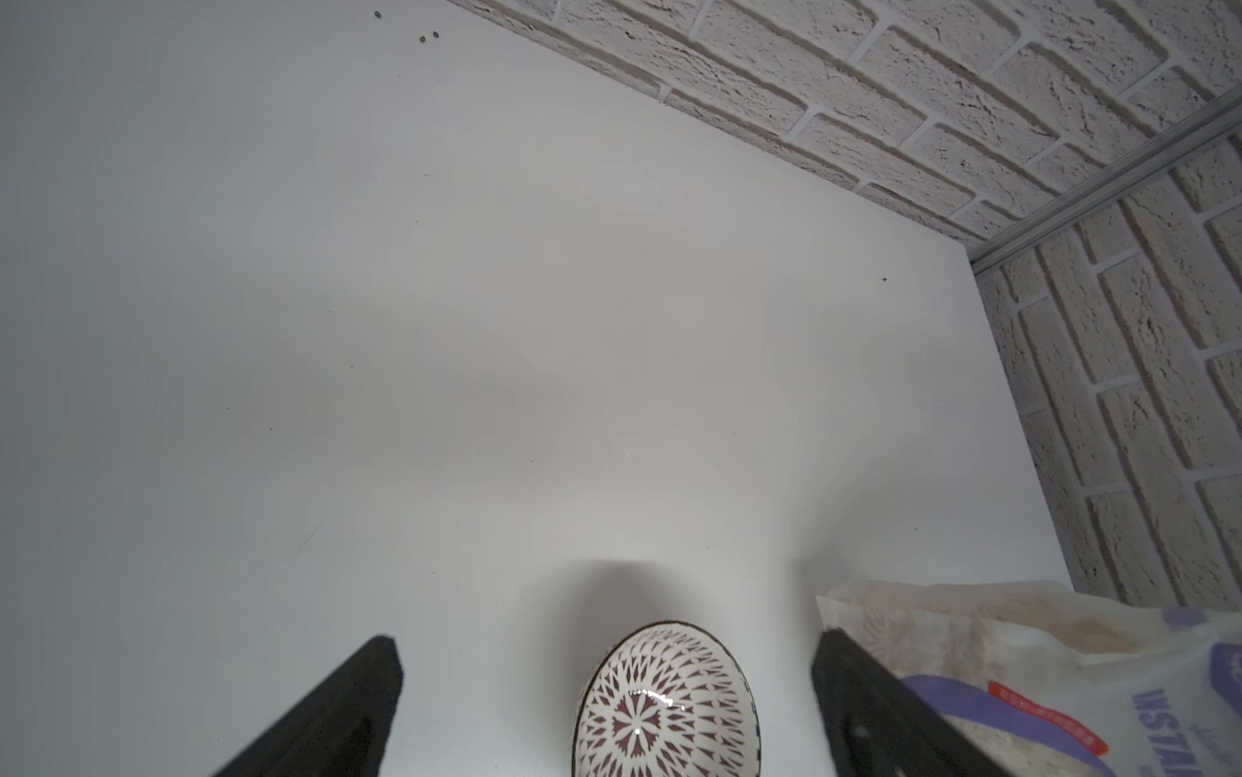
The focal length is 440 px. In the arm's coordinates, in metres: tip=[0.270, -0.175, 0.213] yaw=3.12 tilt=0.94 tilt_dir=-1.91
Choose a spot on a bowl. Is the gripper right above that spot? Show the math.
Bowl: pixel (664, 706)
Going straight down, the gripper lands at: (484, 612)
Offset right in the image ≈ 0.110 m
Offset up in the image ≈ -0.050 m
Image right, in the arm's axes = (cos(yaw), sin(yaw)) = (cos(3.12), sin(3.12)) = (-1.000, 0.022)
Image up, in the arm's axes = (-sin(yaw), cos(yaw)) = (-0.022, -1.000)
Move = offset right × image right + offset up × image up = 0.110 × (-1.000, 0.022) + (-0.050) × (-0.022, -1.000) = (-0.109, 0.052) m
Goal = tip + move = (0.270, -0.175) + (-0.109, 0.052) = (0.161, -0.123) m
Length of the move = √((-0.109)² + 0.052²) = 0.121 m
Lined up (within 0.02 m)? 0.121 ≥ 0.02, so no
